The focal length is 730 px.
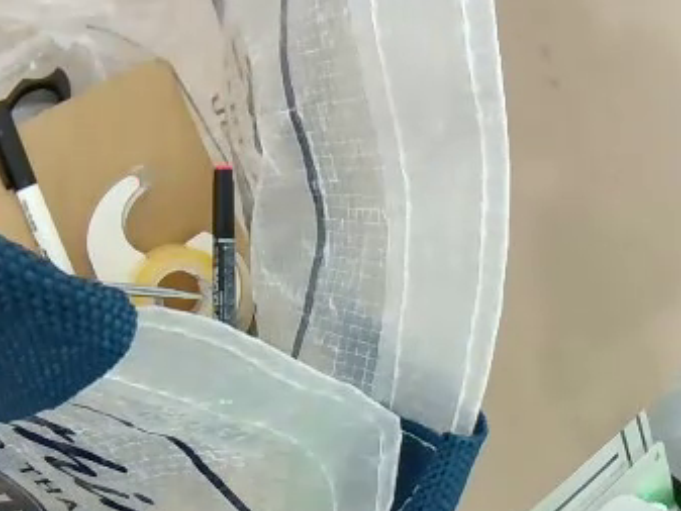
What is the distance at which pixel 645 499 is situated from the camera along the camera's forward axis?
752 mm

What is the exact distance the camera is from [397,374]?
0.369 ft

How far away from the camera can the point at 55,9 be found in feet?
1.108

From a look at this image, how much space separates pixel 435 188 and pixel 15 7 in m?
0.303

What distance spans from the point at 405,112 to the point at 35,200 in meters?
0.250

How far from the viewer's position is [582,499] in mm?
710

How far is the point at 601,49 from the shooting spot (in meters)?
0.521

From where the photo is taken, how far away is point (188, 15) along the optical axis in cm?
36.1

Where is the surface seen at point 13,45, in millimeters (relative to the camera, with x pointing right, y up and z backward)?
(-159, 108, -328)

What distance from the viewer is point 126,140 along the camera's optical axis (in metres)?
0.338

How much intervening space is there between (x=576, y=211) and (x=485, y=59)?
0.423m

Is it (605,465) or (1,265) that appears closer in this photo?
(1,265)

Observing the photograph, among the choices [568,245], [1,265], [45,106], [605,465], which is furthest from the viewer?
[605,465]

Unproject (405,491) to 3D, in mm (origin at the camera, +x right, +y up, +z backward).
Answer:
(10, -36, -107)

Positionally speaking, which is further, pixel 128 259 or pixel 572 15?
pixel 572 15

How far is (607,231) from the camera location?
51.8 cm

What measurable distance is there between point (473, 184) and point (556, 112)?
1.370ft

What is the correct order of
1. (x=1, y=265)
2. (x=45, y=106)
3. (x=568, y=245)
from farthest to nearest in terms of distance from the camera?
(x=568, y=245), (x=45, y=106), (x=1, y=265)

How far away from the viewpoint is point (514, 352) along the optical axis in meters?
0.470

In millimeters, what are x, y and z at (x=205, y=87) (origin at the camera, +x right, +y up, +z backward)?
(-68, 86, -361)

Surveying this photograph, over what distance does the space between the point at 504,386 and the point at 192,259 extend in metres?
0.231

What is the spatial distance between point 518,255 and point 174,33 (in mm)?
256

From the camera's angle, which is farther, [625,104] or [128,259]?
[625,104]
